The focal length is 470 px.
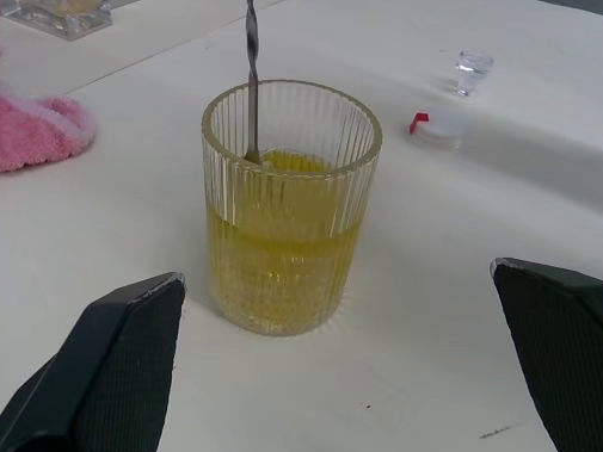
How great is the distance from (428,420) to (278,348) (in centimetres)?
7.0

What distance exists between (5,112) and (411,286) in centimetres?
27.0

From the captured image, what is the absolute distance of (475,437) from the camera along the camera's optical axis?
7.41 inches

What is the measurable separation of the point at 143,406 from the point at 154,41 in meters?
0.423

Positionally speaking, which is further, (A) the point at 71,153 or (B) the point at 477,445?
(A) the point at 71,153

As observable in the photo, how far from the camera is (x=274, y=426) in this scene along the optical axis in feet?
0.607

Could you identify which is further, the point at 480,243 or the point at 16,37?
the point at 16,37

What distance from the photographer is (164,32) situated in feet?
1.464

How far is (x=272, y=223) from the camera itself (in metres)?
0.177

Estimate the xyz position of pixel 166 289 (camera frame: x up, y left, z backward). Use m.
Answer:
(-0.012, 0.025, -0.088)

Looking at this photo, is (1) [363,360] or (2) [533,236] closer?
(1) [363,360]

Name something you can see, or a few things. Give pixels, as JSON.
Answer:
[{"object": "glass", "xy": [290, 203]}]

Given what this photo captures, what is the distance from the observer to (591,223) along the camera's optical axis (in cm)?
30.1

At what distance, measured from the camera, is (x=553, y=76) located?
1.503ft

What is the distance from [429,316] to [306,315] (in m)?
0.064

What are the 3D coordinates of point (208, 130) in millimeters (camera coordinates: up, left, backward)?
(35, 34, -173)

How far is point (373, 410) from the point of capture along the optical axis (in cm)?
19.4

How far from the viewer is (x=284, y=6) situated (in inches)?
20.56
